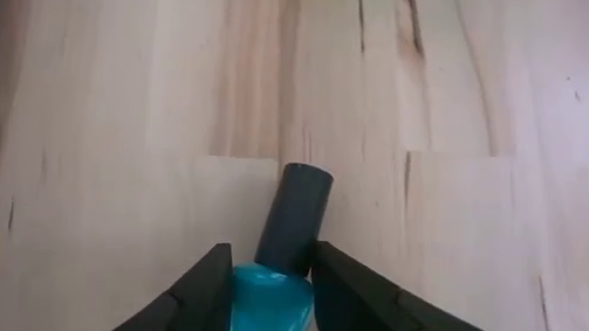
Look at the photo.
The true width of the dark cap is 1.4 cm.
The actual length of the dark cap is close to 2.8 cm.
The range from the camera to the teal nail polish bottle is 9.0 cm.
